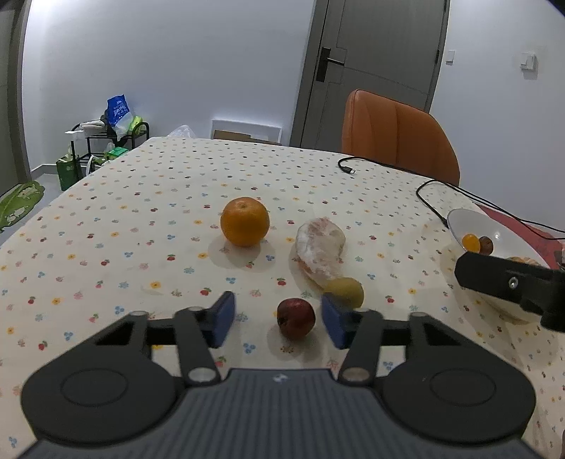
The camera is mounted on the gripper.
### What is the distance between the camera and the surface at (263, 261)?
212 mm

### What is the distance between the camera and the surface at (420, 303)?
193 mm

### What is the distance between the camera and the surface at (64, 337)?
115 mm

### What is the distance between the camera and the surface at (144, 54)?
1277 mm

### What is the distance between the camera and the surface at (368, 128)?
566 mm

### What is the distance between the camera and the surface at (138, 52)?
1264 mm

